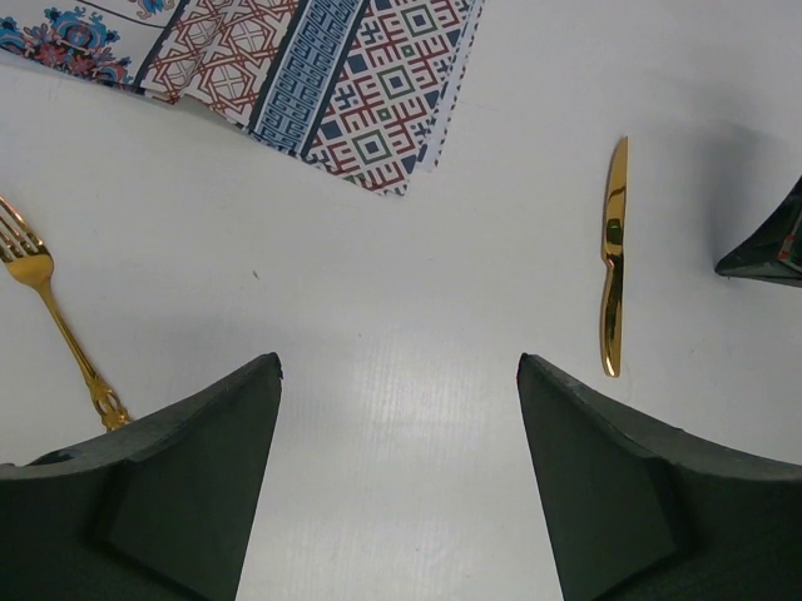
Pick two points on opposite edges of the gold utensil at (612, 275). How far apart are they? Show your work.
Actual span ≈ 20.6 cm
Edge pixels: (609, 376), (617, 146)
Apparent span = √((617 - 609)² + (376 - 146)²) = 230 px
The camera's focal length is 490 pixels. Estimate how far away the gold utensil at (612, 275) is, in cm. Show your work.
Distance from the camera = focal length × actual span / apparent span = 490 × 20.6 / 230 = 43.9 cm
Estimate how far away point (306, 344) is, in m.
0.364
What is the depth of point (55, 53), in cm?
34.7
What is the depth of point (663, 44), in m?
0.468
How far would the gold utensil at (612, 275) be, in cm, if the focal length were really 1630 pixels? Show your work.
Distance from the camera = focal length × actual span / apparent span = 1630 × 20.6 / 230 = 146.0 cm
